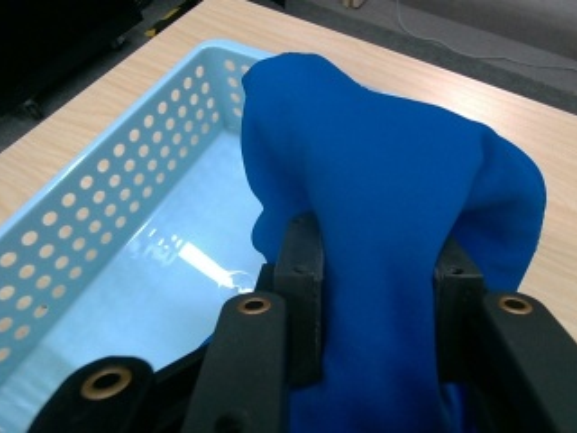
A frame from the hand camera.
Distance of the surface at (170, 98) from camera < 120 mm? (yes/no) No
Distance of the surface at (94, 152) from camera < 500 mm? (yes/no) Yes
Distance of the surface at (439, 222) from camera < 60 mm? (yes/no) No
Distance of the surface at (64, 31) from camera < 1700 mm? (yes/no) Yes
